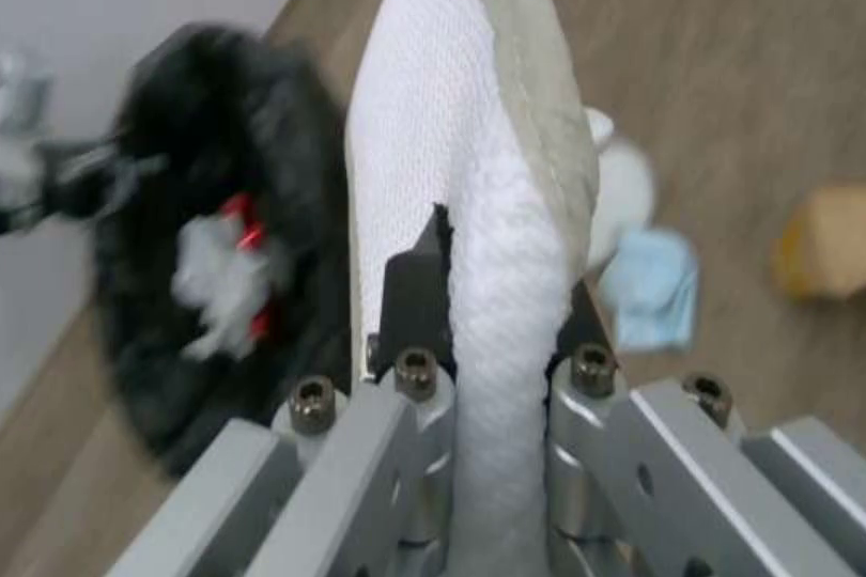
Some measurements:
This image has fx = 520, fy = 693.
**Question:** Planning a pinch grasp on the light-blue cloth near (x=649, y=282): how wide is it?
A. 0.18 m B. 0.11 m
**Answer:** B. 0.11 m

